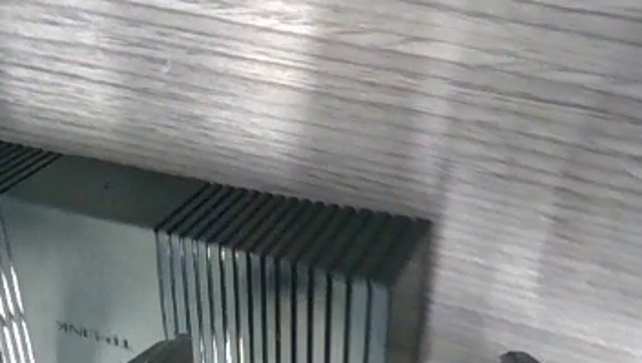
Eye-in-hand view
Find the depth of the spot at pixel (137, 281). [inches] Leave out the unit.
6.5

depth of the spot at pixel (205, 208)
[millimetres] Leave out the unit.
168

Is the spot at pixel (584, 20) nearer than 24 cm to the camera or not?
Yep

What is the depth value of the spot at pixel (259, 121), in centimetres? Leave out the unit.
17.1

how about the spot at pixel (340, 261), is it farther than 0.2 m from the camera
Nope

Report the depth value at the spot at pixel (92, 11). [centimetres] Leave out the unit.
17.6

